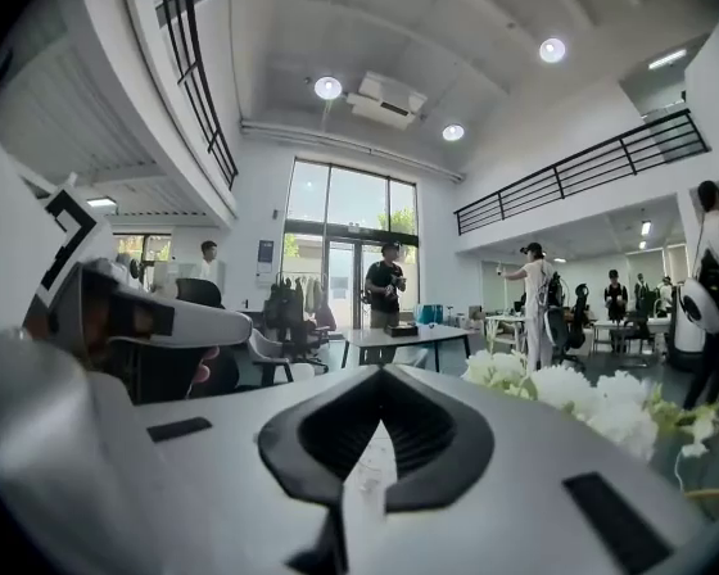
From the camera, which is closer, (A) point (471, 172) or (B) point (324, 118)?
(B) point (324, 118)

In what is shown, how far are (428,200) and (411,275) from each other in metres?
2.23

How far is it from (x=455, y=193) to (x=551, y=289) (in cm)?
470.8

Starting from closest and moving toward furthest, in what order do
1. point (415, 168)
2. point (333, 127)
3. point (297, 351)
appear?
point (297, 351), point (333, 127), point (415, 168)

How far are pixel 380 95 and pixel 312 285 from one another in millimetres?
4228

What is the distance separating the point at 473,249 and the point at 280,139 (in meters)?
5.70

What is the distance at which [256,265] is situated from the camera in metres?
3.74

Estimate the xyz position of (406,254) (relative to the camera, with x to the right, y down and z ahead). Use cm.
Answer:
(125.6, -87.9, 505.0)

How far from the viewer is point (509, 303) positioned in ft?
18.76

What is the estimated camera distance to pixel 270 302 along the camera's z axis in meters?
3.69

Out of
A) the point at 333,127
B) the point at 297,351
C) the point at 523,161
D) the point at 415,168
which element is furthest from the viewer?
the point at 415,168

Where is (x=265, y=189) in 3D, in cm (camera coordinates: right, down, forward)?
(-213.8, -213.4, 383.3)

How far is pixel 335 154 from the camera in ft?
14.02

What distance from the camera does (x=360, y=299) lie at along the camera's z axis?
4.65m

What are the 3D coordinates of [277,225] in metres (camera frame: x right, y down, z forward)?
(-1.757, -1.301, 3.903)

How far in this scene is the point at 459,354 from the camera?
3.07m

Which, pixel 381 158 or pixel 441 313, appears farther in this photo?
pixel 381 158

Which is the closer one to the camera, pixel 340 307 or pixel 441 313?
pixel 441 313

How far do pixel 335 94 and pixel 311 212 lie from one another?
258.7cm

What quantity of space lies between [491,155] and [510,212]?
1721 millimetres

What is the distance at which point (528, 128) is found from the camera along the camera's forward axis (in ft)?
8.34

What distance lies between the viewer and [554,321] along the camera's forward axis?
62.87 inches

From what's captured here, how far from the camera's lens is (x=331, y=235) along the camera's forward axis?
4.47 meters
